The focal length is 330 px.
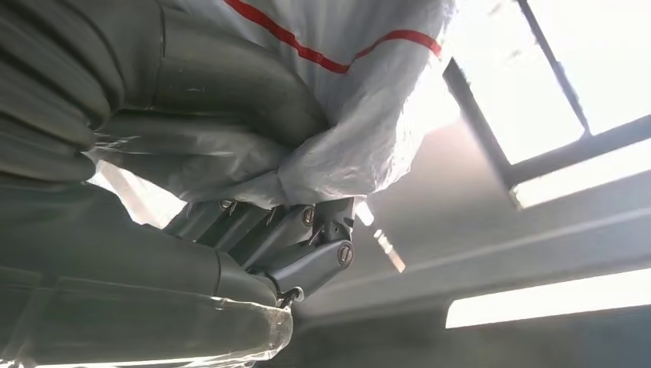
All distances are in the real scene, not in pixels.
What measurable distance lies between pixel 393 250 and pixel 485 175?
1309mm

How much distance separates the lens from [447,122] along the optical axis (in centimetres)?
292.9

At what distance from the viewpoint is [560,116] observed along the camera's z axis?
256.6cm

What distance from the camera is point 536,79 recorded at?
2.541m

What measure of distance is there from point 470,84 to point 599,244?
1.615 metres

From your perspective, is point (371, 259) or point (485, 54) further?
point (371, 259)

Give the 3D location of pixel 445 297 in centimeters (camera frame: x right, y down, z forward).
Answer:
(126.3, 113.8, 342.1)

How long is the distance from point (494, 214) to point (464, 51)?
1474 millimetres

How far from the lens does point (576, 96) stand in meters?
2.453

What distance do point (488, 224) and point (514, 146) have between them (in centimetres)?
78.0

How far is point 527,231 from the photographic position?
2.958m

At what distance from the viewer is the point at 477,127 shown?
111.83 inches

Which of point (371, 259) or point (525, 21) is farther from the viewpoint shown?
point (371, 259)

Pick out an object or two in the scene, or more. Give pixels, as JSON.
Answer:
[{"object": "package", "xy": [338, 91]}]

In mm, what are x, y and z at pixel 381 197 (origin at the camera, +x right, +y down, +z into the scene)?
(614, 102, 3519)

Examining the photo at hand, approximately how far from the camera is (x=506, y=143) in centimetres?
280.3

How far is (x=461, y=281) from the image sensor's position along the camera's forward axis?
3290 mm
